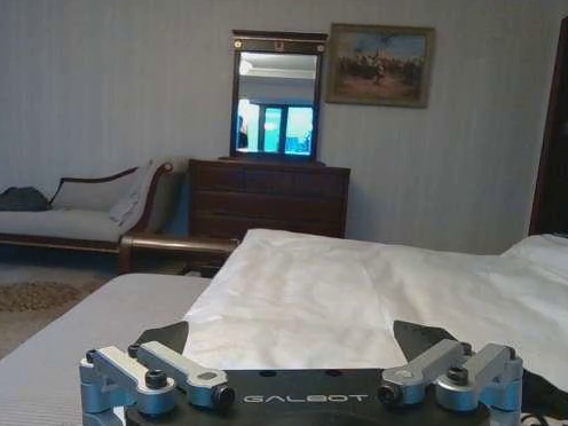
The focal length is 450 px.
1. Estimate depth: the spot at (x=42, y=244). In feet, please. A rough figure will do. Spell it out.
Ten feet
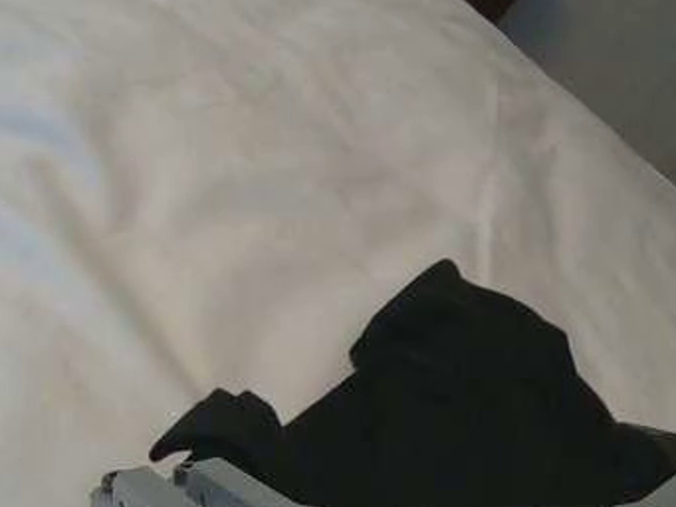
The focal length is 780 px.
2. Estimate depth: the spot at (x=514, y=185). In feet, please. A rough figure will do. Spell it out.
Two feet
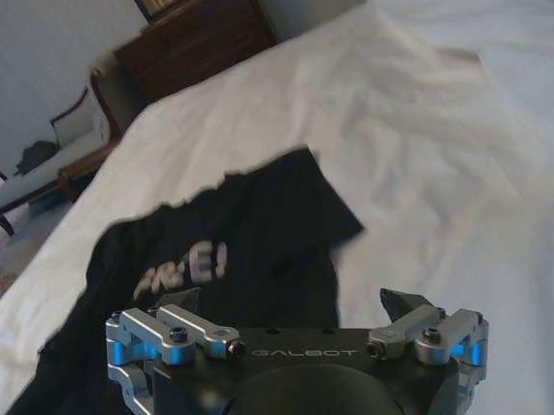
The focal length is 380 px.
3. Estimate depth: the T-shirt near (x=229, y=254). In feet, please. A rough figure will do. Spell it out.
Two feet
